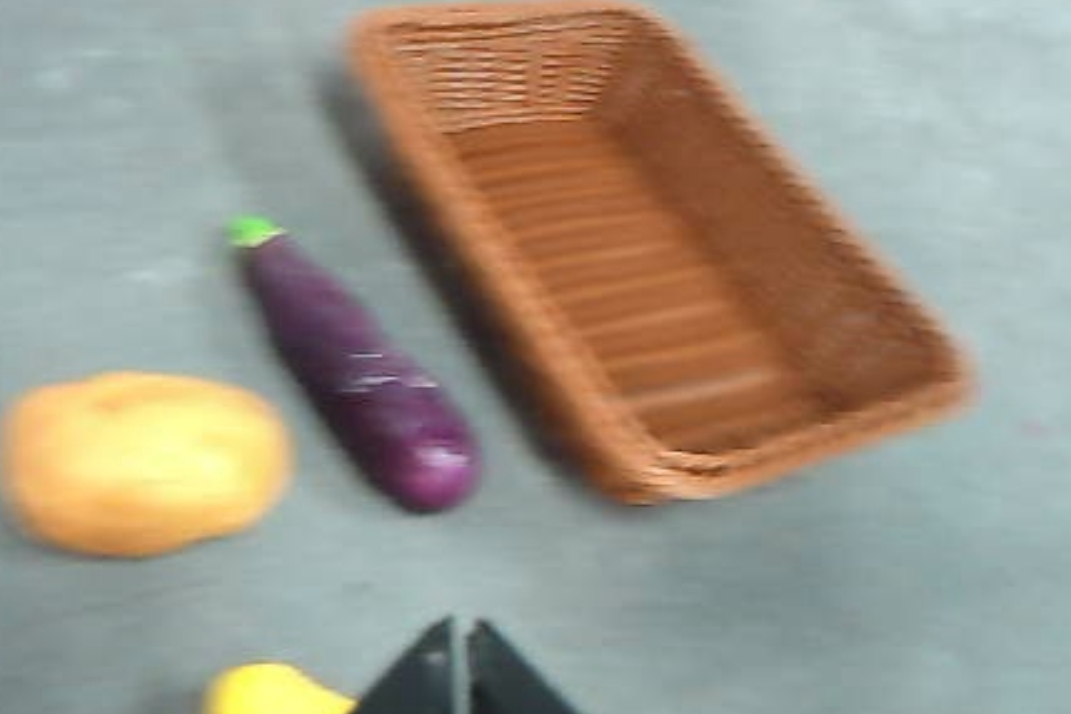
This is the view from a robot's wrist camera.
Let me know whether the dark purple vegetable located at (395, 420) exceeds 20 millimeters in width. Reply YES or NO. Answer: YES
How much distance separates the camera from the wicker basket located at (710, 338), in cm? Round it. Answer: Its depth is about 54 centimeters.
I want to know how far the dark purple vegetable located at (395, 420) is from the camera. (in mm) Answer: 413 millimeters.
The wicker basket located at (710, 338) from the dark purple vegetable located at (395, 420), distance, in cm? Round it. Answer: ~20 centimeters
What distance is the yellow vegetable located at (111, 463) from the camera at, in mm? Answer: The camera is 352 millimeters from the yellow vegetable located at (111, 463).
